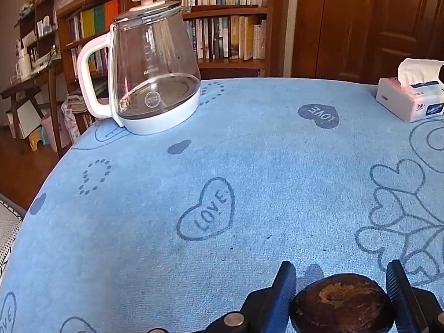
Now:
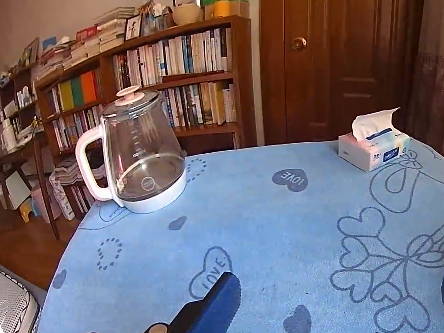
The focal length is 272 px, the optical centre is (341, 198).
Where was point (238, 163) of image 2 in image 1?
[261, 91]
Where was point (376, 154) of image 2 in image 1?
[420, 104]
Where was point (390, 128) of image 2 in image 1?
[437, 81]
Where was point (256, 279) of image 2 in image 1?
[262, 223]
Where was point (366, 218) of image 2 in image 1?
[404, 170]
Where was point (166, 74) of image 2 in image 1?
[196, 4]
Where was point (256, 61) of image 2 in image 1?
[294, 2]
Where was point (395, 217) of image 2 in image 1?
[436, 177]
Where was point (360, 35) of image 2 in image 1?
out of view
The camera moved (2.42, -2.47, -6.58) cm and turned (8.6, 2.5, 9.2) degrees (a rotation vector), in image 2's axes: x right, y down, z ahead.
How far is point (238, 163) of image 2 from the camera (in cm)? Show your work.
Same point in image 1: (261, 91)
Lens distortion: too large to triangulate
Depth by eye: about 52.5 cm
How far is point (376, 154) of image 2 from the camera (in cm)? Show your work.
Same point in image 1: (420, 104)
Lens distortion: too large to triangulate
Depth by eye: about 51.3 cm
